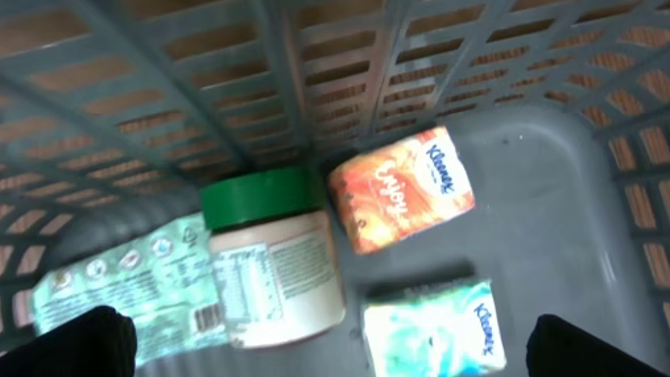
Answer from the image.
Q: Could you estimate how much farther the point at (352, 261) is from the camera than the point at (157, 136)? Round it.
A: Relative to the camera, the point at (352, 261) is deeper than the point at (157, 136) by 10 cm.
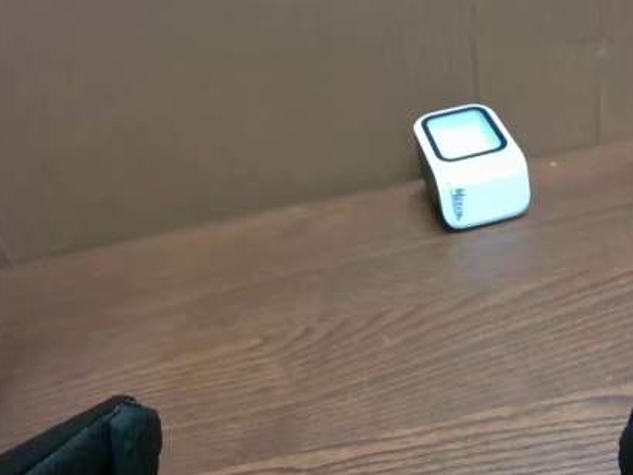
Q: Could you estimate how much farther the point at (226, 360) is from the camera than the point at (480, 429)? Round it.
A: Relative to the camera, the point at (226, 360) is deeper than the point at (480, 429) by 12 cm.
